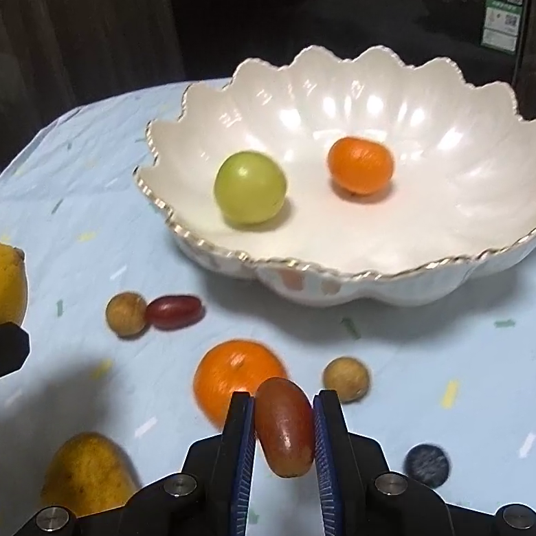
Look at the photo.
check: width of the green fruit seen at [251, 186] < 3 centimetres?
no

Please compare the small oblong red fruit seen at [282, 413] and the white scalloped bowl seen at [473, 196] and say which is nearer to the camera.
the small oblong red fruit

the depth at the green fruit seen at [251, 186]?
Approximately 25.4 centimetres.

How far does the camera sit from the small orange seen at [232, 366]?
Its depth is about 18.6 centimetres.

